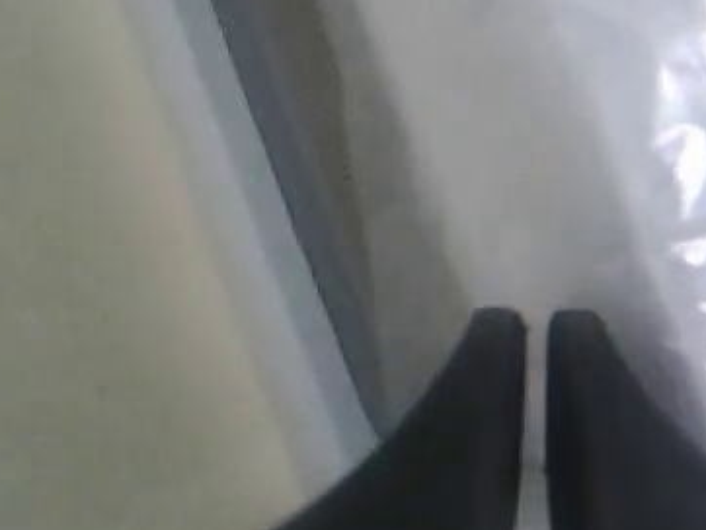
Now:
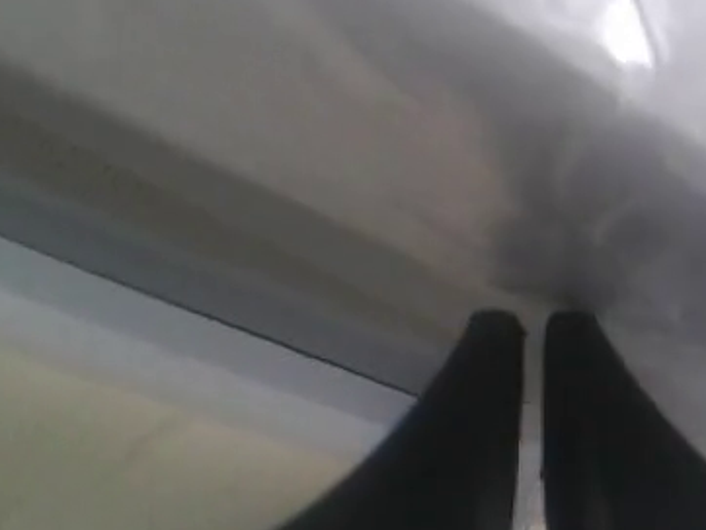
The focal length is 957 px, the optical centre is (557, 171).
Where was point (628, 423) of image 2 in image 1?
on the gripper
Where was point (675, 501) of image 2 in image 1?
on the gripper
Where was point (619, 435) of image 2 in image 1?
on the gripper
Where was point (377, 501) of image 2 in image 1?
on the gripper
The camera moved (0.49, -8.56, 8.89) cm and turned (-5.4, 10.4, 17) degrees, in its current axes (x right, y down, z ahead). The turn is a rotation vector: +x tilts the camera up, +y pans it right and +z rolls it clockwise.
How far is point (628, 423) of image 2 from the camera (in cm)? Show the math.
In image 1: it moves with the camera, so can't triangulate
Depth ≈ 8.7 cm
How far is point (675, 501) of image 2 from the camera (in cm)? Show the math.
In image 1: it moves with the camera, so can't triangulate
Depth ≈ 7.3 cm
